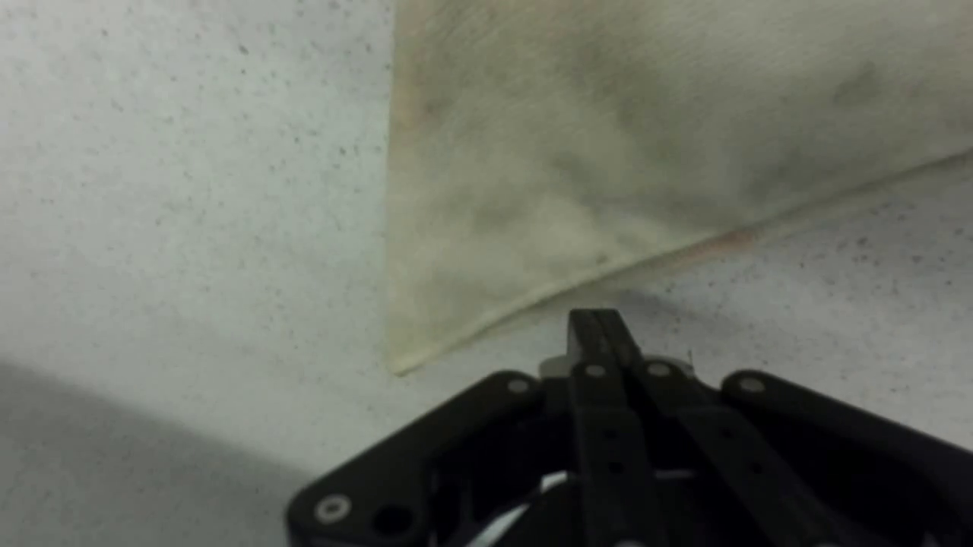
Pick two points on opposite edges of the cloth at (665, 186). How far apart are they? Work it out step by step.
Real size ≈ 15.8 cm
Edges: (388, 186), (933, 186)
Size in the image = 933 − 388 = 545 px
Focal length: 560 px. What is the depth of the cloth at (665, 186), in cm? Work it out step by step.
Depth = focal length × real size / size in the image = 560 × 15.8 / 545 = 16.2 cm
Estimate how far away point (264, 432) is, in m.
0.332
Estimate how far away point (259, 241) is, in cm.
21.9
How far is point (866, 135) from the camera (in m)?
0.143
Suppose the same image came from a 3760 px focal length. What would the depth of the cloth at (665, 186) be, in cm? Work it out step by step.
Depth = focal length × real size / size in the image = 3760 × 15.8 / 545 = 109.0 cm
